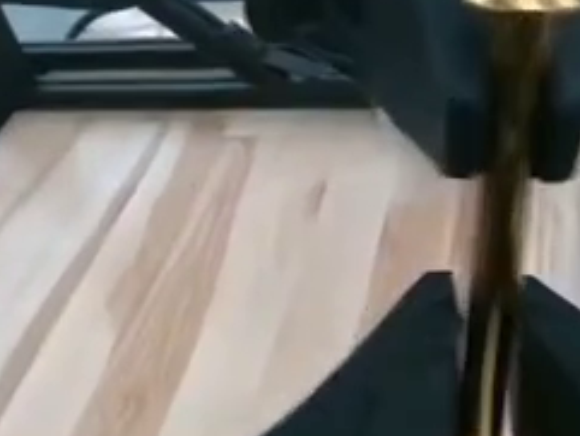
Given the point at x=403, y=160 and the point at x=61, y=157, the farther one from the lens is the point at x=61, y=157.
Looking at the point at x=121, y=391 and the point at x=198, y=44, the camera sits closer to the point at x=121, y=391.
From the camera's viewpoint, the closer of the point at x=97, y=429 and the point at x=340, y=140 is the point at x=97, y=429.
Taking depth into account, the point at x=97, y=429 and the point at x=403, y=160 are 24.1 cm apart.
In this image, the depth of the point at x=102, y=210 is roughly 53.9 cm.
